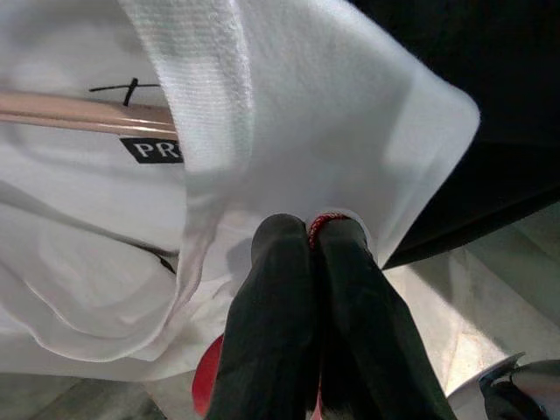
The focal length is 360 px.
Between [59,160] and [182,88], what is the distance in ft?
0.314

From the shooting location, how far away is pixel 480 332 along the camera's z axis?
0.669 m

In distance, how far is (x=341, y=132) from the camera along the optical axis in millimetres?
99

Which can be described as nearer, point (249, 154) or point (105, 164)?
point (249, 154)

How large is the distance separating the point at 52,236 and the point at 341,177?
161 millimetres

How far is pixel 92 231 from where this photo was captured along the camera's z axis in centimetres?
21.9

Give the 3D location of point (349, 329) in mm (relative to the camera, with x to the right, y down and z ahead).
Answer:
(11, 19, 57)

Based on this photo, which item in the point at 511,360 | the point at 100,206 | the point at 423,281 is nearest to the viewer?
the point at 100,206

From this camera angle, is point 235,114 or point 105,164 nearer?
point 235,114

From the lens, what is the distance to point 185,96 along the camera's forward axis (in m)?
0.078

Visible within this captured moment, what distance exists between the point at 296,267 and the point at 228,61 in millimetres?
45

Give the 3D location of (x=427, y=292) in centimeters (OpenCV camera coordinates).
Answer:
(27.8, 16.0, 68.5)

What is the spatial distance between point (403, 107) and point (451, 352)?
27.19 inches

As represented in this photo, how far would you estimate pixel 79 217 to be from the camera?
19.2 cm

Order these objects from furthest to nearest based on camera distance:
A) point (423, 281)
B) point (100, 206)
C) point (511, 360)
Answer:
1. point (423, 281)
2. point (511, 360)
3. point (100, 206)

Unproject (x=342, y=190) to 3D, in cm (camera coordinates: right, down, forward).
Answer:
(1.9, -0.6, 11.3)

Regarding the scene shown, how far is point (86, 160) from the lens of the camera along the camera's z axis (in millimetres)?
142

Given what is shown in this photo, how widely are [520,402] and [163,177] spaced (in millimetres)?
384

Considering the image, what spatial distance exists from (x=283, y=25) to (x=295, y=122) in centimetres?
2.5

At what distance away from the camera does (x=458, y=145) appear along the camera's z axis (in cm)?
10.5

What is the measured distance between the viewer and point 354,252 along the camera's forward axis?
0.070m

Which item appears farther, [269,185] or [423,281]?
[423,281]

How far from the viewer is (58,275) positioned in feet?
0.633
